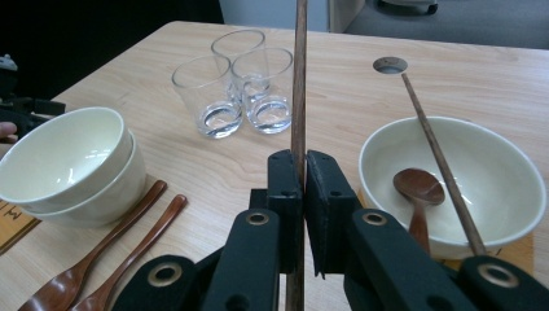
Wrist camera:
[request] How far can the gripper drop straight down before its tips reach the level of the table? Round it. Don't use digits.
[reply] sixteen centimetres
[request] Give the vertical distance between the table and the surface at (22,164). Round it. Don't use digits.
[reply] eight centimetres
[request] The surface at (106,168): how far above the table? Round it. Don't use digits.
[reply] eight centimetres
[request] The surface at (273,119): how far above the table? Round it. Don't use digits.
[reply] two centimetres
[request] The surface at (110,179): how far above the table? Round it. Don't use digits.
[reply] seven centimetres
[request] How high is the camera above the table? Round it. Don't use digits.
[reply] twenty-five centimetres
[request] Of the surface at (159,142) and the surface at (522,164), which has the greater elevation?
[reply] the surface at (522,164)
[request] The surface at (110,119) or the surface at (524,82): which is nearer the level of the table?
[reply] the surface at (524,82)
